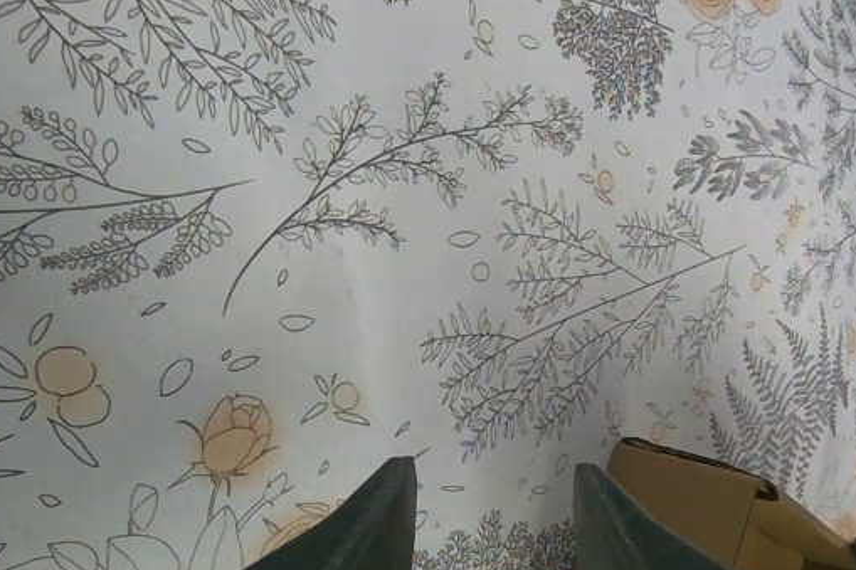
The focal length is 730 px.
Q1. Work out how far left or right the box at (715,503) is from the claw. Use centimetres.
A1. Right: 6.7 cm.

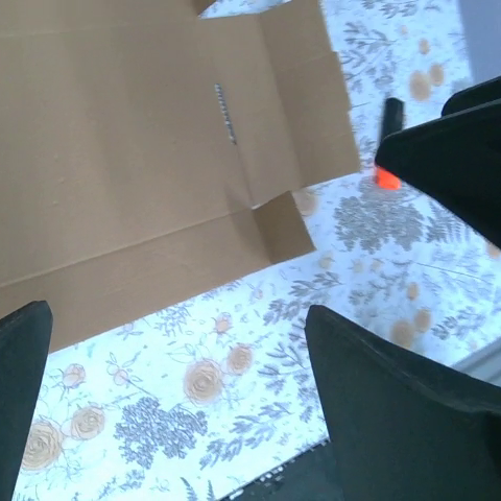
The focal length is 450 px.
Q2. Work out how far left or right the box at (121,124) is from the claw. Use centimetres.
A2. Left: 5.3 cm.

